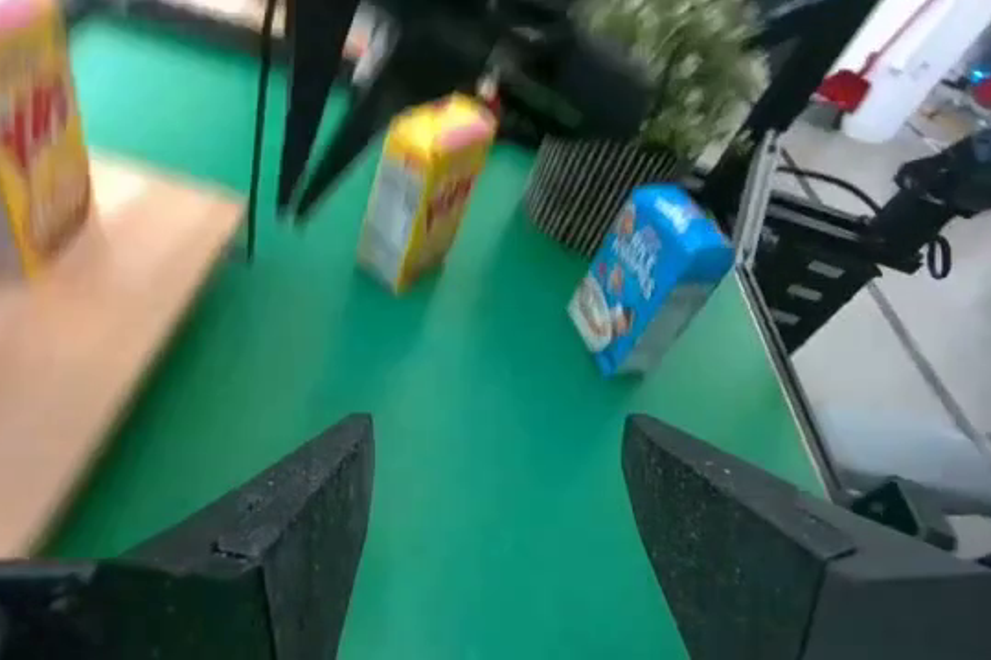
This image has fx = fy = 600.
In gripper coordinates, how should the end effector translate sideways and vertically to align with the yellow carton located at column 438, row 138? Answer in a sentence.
To line the gripper up with the yellow carton located at column 438, row 138 in its own frame, it should move 1.6 cm to the left and 4.4 cm up.
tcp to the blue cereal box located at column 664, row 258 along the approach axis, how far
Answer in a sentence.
Along where the gripper points, the separation between its tips and the blue cereal box located at column 664, row 258 is 28.5 cm.
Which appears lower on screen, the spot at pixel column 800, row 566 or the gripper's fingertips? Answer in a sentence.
In the image, the spot at pixel column 800, row 566 appears lower than the gripper's fingertips.
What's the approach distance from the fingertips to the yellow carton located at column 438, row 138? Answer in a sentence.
The fingertips would come level with the yellow carton located at column 438, row 138 after a forward move of 29.9 cm.
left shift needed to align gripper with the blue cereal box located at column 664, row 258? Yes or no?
No.
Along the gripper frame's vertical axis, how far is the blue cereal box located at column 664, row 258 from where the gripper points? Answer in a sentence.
The gripper's vertical error to the blue cereal box located at column 664, row 258, expressed in its own frame, is 3.0 cm down.
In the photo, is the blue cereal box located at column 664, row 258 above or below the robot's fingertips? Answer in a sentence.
In the photo, the blue cereal box located at column 664, row 258 is above the robot's fingertips.
